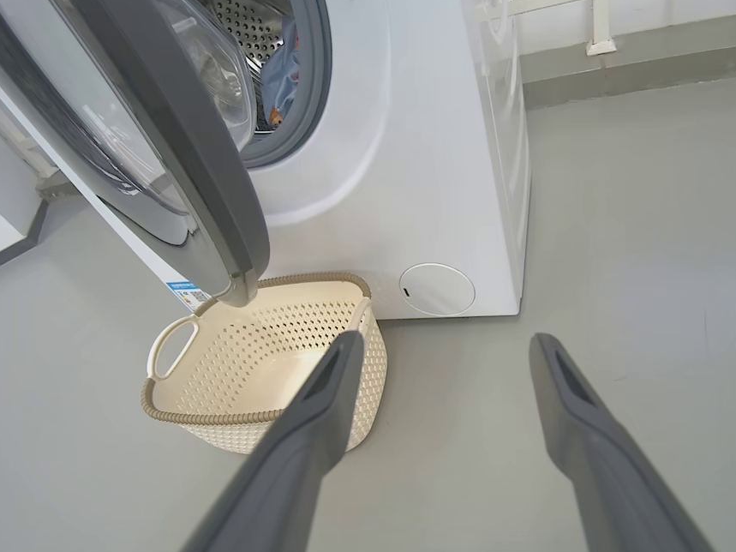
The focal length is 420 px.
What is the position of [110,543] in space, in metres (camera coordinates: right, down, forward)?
(-0.316, 0.331, 0.557)

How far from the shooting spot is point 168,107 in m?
0.207

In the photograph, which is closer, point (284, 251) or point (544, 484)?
point (544, 484)

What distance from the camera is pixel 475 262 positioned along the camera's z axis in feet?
1.621

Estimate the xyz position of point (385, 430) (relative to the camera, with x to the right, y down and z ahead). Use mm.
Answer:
(21, 185, 506)

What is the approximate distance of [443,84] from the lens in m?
0.365

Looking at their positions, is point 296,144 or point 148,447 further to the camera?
point 148,447

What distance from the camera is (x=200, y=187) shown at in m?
0.232

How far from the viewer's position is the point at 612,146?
79.0cm

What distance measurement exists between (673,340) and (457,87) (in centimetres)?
37.3

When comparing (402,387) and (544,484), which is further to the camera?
(402,387)

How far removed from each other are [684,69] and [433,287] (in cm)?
87.1

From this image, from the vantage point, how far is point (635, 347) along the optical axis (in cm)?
45.2

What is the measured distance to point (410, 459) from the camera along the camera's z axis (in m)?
0.466

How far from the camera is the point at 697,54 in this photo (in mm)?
834

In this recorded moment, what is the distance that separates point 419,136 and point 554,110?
78.2 centimetres

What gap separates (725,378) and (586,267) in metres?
0.232

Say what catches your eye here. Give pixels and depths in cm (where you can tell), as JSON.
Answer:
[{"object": "label sticker", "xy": [188, 293]}, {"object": "clothes", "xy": [280, 80], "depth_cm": 54.5}]
